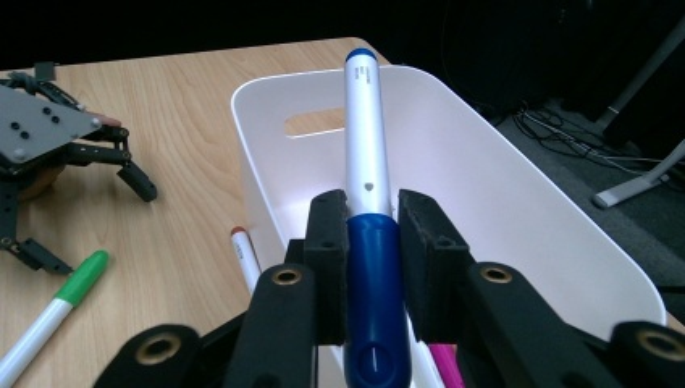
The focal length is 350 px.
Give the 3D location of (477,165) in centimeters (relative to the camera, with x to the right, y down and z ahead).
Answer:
(11.1, -2.3, 28.7)

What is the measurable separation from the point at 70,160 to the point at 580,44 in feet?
6.578

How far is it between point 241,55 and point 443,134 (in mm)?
392

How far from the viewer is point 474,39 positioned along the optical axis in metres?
1.462

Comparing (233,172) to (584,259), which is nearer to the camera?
(584,259)

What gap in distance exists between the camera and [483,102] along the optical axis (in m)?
1.607

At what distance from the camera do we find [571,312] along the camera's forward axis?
0.243 meters

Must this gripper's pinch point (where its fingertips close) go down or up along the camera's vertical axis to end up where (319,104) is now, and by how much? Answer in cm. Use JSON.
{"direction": "up", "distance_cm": 8.3}

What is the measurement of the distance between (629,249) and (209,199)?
1563 millimetres

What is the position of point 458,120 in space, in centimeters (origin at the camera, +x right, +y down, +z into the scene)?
(9.7, -6.2, 29.3)

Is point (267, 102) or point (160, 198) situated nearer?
point (267, 102)

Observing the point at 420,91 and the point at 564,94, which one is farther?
the point at 564,94

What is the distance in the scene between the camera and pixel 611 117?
183.4 cm

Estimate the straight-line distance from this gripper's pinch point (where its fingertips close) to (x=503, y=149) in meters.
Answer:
0.190

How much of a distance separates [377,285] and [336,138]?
0.261 metres

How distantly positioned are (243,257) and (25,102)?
189 mm

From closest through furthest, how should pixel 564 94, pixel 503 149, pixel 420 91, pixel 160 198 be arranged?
pixel 503 149 → pixel 420 91 → pixel 160 198 → pixel 564 94

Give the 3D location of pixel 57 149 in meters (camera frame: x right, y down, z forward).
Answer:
(-0.211, -0.033, 0.259)

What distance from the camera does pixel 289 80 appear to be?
27.0cm

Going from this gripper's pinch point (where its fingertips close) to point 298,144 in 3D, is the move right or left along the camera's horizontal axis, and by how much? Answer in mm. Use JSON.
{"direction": "left", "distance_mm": 49}

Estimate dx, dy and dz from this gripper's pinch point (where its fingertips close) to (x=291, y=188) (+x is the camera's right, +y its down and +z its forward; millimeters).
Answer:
(-60, -12, 247)

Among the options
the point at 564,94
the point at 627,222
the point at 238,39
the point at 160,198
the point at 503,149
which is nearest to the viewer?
the point at 503,149

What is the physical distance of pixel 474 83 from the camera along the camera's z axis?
5.167 ft

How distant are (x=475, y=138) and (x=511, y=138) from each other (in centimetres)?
159.0

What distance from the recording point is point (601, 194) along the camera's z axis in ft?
4.769

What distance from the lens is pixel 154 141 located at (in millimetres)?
406

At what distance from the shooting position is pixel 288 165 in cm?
33.5
